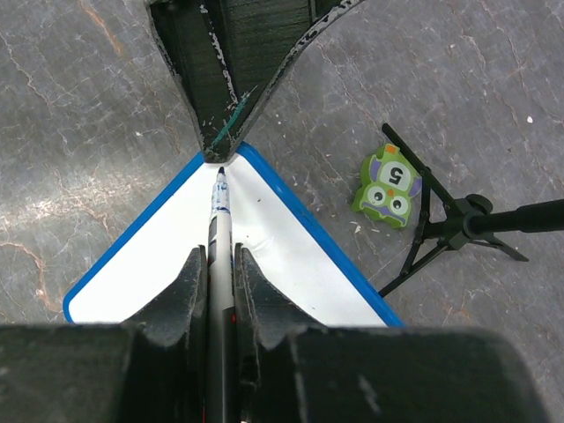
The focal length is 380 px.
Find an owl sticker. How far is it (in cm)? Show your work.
Pixel: (391, 180)
Edges: (374, 220), (401, 154)
Apparent size = √((401 - 374)² + (220 - 154)²) = 71 px
Physical size ≈ 6.6 cm
Distance from the camera = focal length × physical size / apparent size = 380 × 6.6 / 71 = 35.3 cm
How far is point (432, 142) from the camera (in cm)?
37.7
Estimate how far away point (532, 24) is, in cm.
40.9
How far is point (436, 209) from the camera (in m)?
0.368
